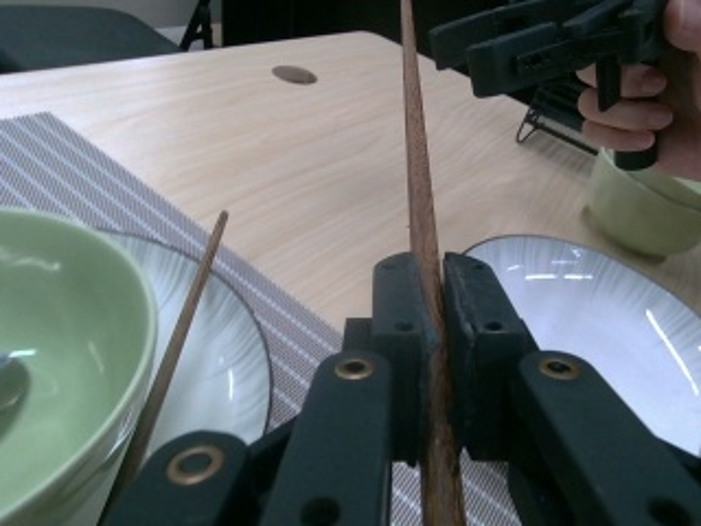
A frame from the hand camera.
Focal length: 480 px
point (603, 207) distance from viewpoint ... 38.6 cm
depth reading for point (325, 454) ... 5.4 cm
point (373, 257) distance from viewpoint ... 31.7 cm
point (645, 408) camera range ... 25.5 cm
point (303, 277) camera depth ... 28.9 cm
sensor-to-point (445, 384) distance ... 8.3 cm
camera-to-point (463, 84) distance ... 63.6 cm
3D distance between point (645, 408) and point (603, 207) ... 19.0 cm
